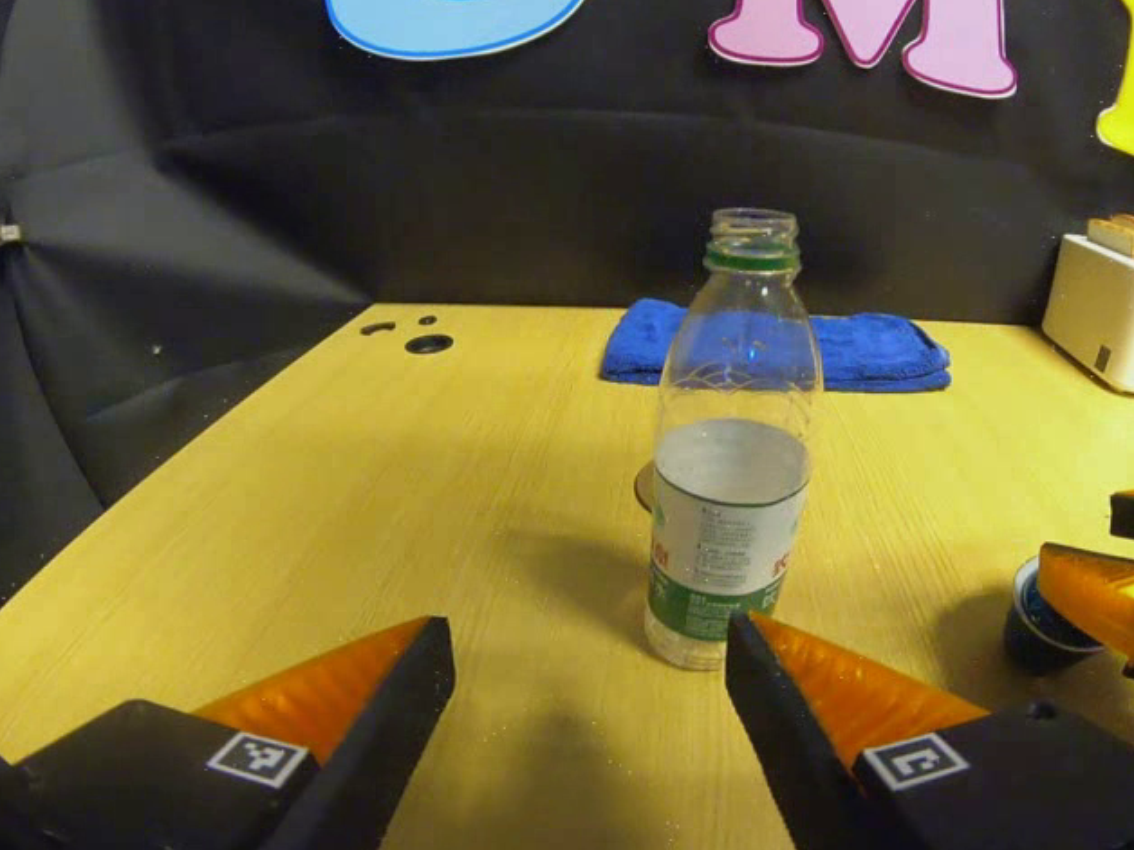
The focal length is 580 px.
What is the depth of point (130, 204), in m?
0.527
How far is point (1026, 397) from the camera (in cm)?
41.9
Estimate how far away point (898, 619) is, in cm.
23.5
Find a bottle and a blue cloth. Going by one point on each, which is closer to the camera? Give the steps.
Bottle: at (743, 358), depth ≈ 16.7 cm
Blue cloth: at (878, 354), depth ≈ 48.0 cm
Depths: 16.7 < 48.0
Answer: bottle
